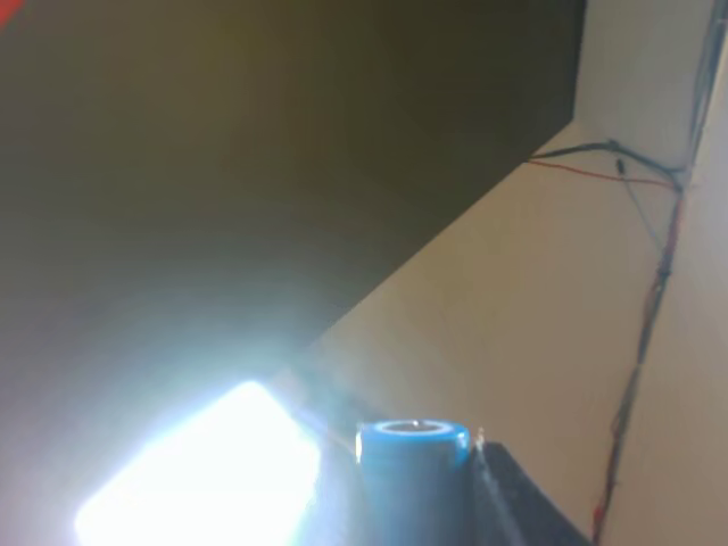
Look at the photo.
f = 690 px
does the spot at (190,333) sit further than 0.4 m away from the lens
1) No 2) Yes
2) Yes
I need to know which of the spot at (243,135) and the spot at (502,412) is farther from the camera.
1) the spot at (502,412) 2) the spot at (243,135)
1) the spot at (502,412)
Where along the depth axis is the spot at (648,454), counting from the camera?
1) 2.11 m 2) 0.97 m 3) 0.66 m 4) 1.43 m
4) 1.43 m
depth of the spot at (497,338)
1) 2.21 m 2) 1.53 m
2) 1.53 m
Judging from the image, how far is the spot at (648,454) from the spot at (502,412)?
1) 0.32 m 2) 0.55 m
1) 0.32 m
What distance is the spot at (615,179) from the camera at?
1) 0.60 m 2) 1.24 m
2) 1.24 m
